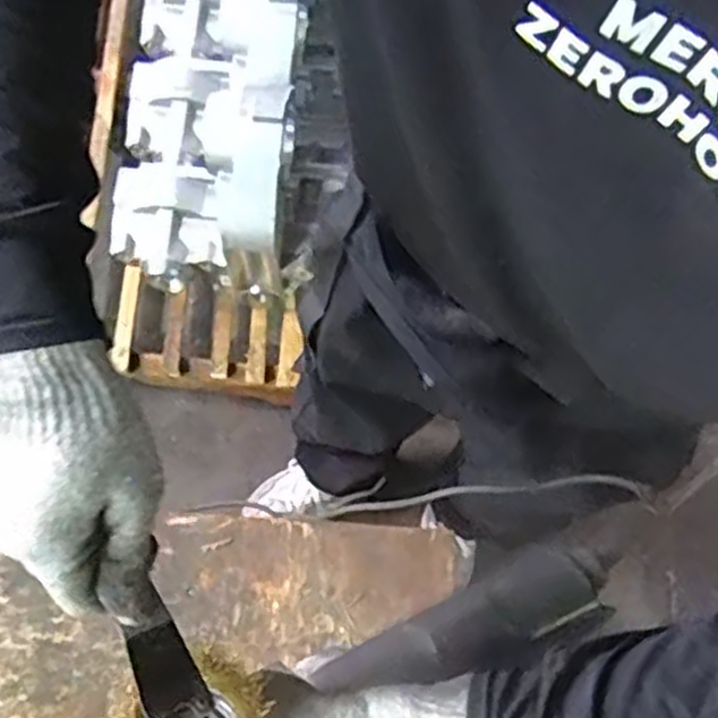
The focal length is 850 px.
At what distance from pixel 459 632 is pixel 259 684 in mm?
121

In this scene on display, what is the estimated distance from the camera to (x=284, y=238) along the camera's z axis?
1245 mm

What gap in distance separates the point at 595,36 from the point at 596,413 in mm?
365

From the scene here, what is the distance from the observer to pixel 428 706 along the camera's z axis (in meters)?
0.393

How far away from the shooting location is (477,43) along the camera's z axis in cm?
31.8

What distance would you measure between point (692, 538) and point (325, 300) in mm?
1003

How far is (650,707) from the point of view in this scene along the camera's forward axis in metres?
0.367

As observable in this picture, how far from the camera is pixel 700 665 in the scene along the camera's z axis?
37.4cm

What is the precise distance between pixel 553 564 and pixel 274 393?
95.0 cm

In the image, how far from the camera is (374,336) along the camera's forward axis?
2.229 feet

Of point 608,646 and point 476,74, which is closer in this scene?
point 476,74

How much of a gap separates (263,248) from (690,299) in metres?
0.934

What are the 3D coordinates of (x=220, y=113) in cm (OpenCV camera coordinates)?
(-18.2, -31.0, 114.3)

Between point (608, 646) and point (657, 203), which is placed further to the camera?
point (608, 646)

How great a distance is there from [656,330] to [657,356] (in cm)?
2.1

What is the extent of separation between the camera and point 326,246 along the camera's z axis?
660mm

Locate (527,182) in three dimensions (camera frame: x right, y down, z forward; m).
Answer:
(0.067, -0.069, 0.365)

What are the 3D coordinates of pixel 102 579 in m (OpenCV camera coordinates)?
(-0.114, 0.098, 0.360)

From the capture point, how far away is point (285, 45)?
1202mm

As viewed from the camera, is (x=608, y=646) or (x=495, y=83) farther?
(x=608, y=646)

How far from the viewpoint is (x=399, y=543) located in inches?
35.55
